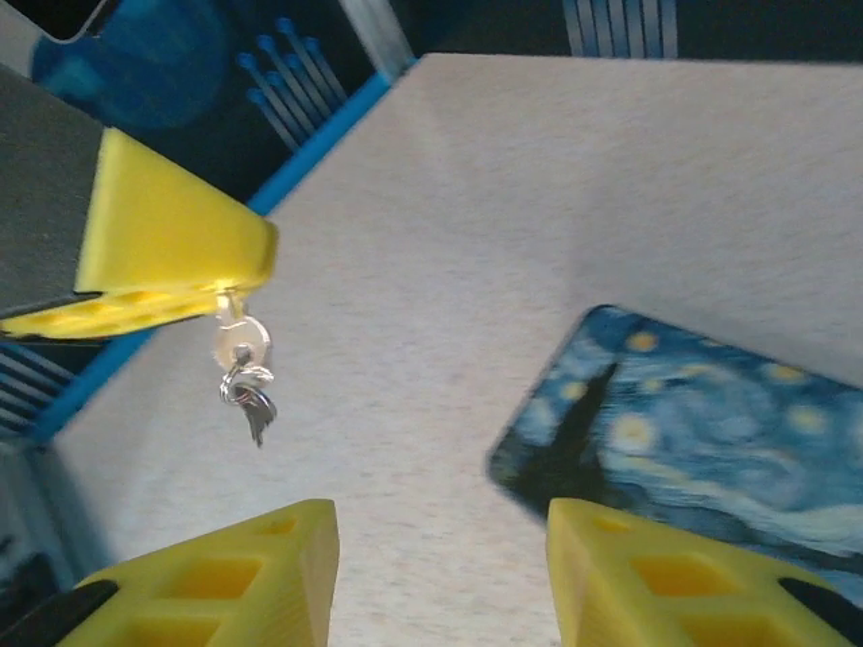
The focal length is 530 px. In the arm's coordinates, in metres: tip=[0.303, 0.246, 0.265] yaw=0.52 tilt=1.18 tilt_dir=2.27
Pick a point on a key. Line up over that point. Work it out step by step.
Key: at (243, 344)
Where the gripper would land: below the picture
Offset right in the picture ~ -0.045 m
Offset up in the picture ~ 0.046 m
Picture right, in the arm's axes = (cos(yaw), sin(yaw)) = (cos(0.52), sin(0.52)) = (0.868, 0.497)
Picture up, in the arm's axes = (-sin(yaw), cos(yaw)) = (-0.497, 0.868)
Move = offset right * picture right + offset up * picture up = -0.045 * (0.868, 0.497) + 0.046 * (-0.497, 0.868) = (-0.062, 0.018) m
Target = tip + move = (0.303, 0.246) + (-0.062, 0.018) = (0.241, 0.264) m
Length of the move = sqrt((-0.062)**2 + 0.018**2) = 0.065 m
Lined up to begin with (within 0.02 m)? 0.065 >= 0.02, so no
